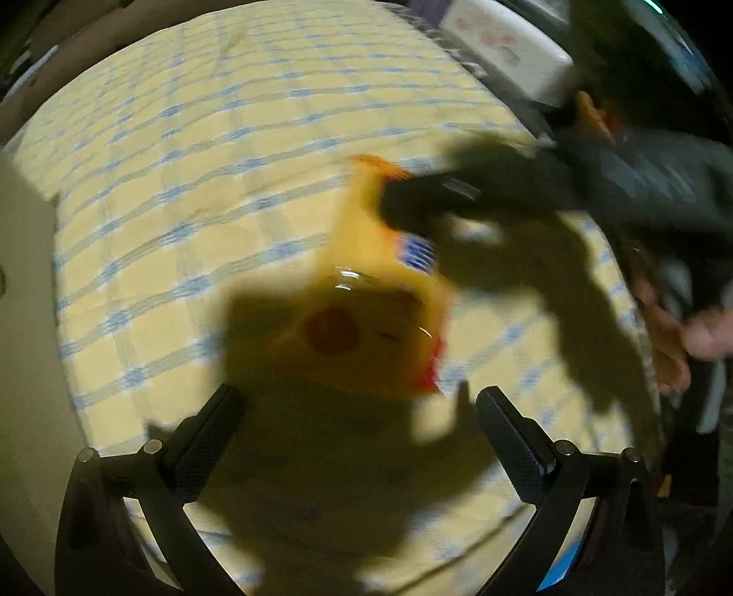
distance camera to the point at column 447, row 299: 12cm
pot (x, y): not in the image
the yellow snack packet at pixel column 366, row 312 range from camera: 11cm
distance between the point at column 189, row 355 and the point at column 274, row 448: 5cm
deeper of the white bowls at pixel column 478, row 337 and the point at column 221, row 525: no white bowls in this image
